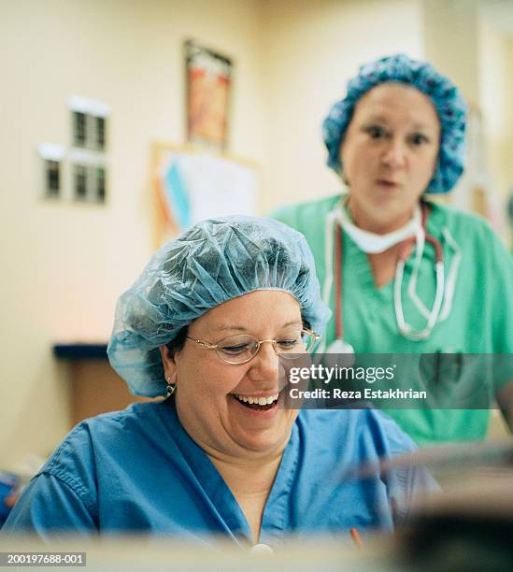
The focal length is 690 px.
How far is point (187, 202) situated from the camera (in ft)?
4.28

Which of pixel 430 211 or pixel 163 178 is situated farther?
pixel 163 178

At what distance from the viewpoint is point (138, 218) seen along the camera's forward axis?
4.00 ft

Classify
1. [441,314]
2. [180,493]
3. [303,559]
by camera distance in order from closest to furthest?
[303,559], [180,493], [441,314]

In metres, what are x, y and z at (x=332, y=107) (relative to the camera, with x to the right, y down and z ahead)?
(0.12, -0.28, 1.08)

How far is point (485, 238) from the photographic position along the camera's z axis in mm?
1077

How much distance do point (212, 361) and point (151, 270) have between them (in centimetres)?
15

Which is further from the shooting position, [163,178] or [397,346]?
[163,178]

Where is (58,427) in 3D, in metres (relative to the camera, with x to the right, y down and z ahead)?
(-0.29, 0.21, 1.03)

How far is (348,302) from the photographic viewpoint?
1017 millimetres

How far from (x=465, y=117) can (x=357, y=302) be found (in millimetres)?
321

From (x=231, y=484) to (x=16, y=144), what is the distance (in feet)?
2.02

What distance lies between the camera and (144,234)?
3.92ft

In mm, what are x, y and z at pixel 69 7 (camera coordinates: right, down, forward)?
(-273, -407, 1016)

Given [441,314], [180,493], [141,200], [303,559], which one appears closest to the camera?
[303,559]

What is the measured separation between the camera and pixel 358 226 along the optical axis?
1019 mm

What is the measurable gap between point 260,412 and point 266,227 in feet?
0.74

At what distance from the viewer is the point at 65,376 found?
1034 millimetres

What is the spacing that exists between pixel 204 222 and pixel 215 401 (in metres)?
0.22

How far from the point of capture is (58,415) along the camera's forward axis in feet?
3.37

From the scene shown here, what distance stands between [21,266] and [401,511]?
696mm

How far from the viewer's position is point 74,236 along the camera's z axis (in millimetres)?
1113
